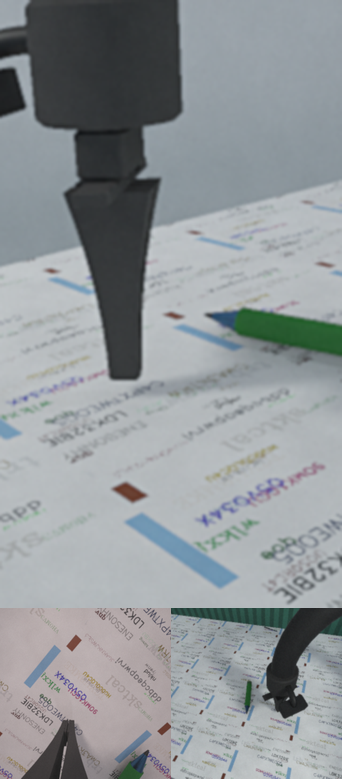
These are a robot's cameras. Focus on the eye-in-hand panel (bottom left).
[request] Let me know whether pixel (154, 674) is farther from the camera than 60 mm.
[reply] Yes
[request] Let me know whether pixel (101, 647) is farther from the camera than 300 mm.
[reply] No
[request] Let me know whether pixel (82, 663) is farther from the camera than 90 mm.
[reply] Yes
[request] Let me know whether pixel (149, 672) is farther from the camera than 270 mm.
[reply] No
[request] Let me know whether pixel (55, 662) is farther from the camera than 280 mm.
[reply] No
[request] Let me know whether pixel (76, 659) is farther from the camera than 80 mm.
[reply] Yes
